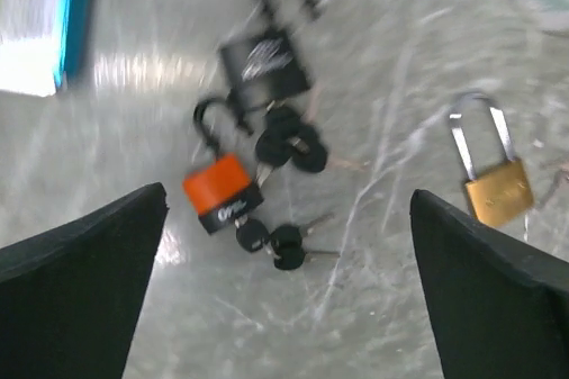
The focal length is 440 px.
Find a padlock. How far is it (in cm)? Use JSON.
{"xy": [499, 193], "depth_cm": 36.7}
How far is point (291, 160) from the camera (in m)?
0.329
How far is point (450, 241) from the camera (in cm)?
10.7
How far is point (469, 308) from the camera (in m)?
0.095
